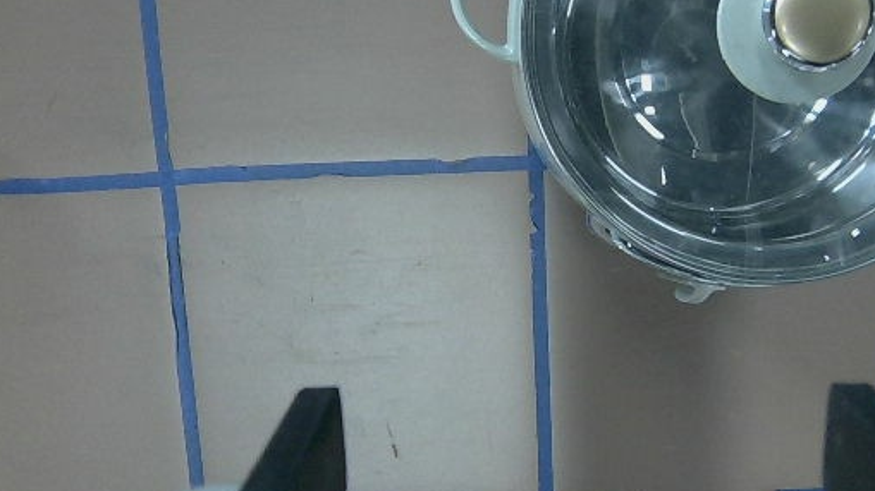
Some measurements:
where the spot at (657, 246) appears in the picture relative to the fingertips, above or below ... Above.
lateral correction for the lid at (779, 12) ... Right.
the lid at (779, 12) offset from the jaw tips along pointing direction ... 18 centimetres.
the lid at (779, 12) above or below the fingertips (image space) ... Above.
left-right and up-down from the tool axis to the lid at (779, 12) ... 8 centimetres right and 8 centimetres up.
